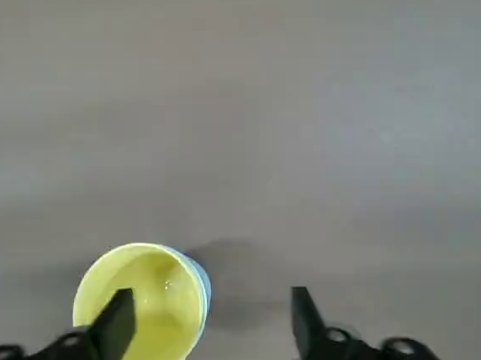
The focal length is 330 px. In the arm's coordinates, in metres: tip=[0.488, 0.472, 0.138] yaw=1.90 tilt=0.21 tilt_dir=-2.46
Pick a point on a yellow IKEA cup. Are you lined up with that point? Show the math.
Yellow IKEA cup: pixel (171, 287)
Going straight down, the gripper lands at: (234, 255)
Gap right in the picture ≈ -0.049 m
Gap up in the picture ≈ -0.021 m
Picture right, in the arm's axes = (cos(yaw), sin(yaw)) = (cos(1.90), sin(1.90)) = (-0.323, 0.946)
Picture up, in the arm's axes = (-sin(yaw), cos(yaw)) = (-0.946, -0.323)
Move = gap right · picture right + gap up · picture up = -0.049 · (-0.323, 0.946) + (-0.021) · (-0.946, -0.323) = (0.036, -0.040) m
Goal = tip + move = (0.488, 0.472) + (0.036, -0.040) = (0.524, 0.432) m
Length of the move = √(0.036² + (-0.040)²) = 0.054 m
Lined up (within 0.02 m)? 0.054 ≥ 0.02, so no
